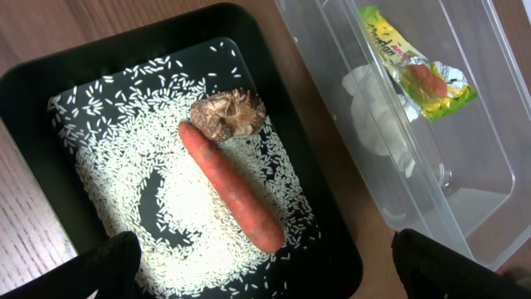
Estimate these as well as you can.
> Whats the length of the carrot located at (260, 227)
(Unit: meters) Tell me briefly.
It measures roughly 0.136 meters.
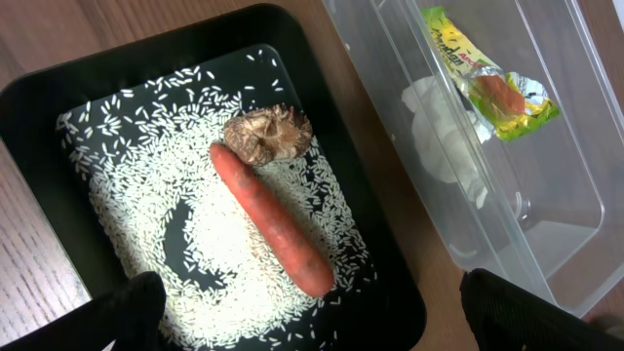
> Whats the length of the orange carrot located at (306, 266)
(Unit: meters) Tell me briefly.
It measures roughly 0.135 meters.
